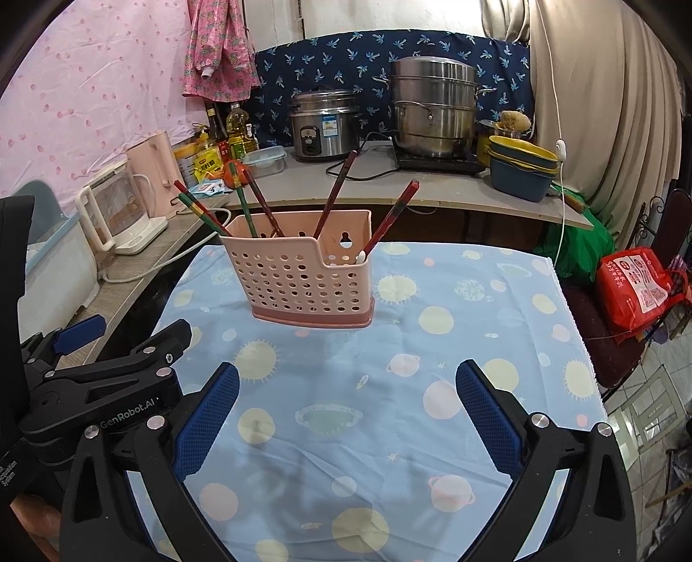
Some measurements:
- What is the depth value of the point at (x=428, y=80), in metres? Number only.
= 0.543
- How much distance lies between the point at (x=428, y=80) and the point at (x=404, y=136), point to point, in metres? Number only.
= 0.206
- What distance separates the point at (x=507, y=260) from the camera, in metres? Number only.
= 0.449
